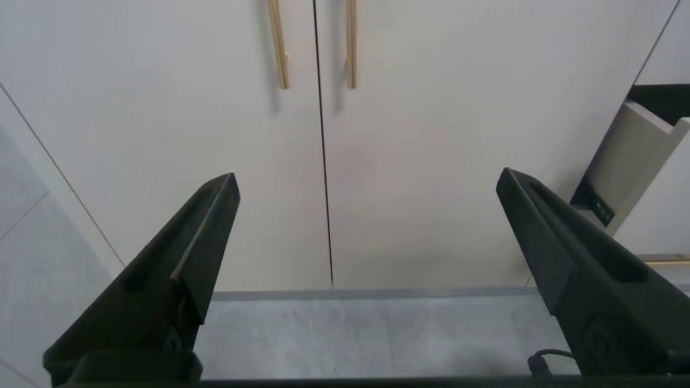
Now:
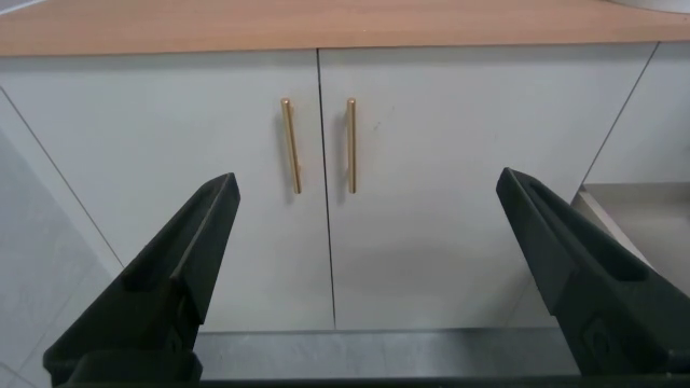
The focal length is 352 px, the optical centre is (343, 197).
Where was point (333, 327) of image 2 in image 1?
[331, 287]
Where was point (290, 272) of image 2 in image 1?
[279, 210]
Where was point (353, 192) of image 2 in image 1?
[352, 88]
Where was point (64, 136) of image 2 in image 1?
out of view
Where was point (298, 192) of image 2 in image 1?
[285, 88]
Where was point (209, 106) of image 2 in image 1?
out of view
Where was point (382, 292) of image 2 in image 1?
[386, 239]
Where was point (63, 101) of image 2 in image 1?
out of view
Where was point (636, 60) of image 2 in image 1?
out of view
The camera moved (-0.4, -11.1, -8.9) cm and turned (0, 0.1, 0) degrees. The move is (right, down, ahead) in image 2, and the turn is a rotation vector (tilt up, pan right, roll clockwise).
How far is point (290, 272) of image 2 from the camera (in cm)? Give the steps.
Match in image 1: (279, 210)
Lens distortion: small
Without the rotation = (279, 210) rotated by (0, -0.1, 0) degrees = (278, 210)
Parallax in y = 210 - 272 = -62 px
Pixels from centre = 210 - 197 = 13 px
Depth = (focal length * move down - pixels from centre * move ahead) / parallax = (352 * (-11.1) - 13 * (-8.9)) / (-62) = (-3907.2 - (-115.7)) / (-62) = -3791.5 / (-62) = 61.2 cm
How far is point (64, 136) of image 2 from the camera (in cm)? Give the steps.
Match in image 1: out of view, so can't triangulate
Depth ≈ 42.2 cm
